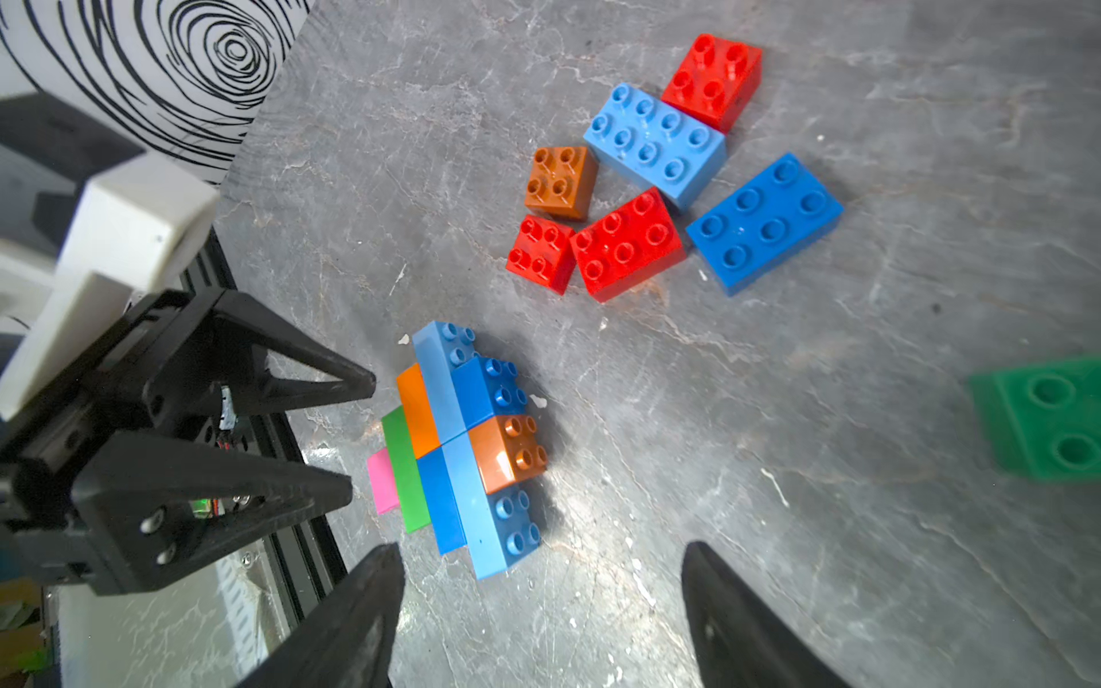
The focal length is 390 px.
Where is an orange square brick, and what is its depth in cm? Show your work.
Position in the image: (563, 168)
Endpoints: (531, 173), (593, 187)
Size in pixels = √((593 − 531)² + (187 − 173)²) = 64 px
Physical size ≈ 3.5 cm
Depth = focal length × physical size / size in pixels = 390 × 3.5 / 64 = 21.3 cm
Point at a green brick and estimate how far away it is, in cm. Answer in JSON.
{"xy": [395, 428], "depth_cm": 22.6}
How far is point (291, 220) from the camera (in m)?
0.368
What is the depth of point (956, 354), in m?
0.140
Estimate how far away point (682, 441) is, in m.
0.179
